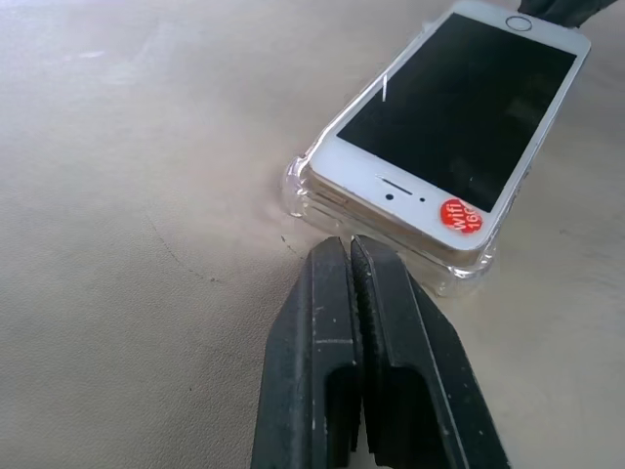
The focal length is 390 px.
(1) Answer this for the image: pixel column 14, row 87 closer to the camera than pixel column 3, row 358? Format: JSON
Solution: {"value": false}
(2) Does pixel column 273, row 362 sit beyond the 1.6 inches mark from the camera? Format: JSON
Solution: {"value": true}
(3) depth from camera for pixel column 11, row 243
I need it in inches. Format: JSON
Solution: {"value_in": 4.0}
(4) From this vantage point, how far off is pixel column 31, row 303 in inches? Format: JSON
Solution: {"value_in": 3.7}
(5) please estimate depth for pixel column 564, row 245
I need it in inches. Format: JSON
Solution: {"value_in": 4.6}
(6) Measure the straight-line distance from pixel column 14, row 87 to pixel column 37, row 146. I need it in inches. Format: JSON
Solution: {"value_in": 1.3}
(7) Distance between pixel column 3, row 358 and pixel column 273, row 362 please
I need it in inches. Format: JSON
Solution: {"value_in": 2.8}
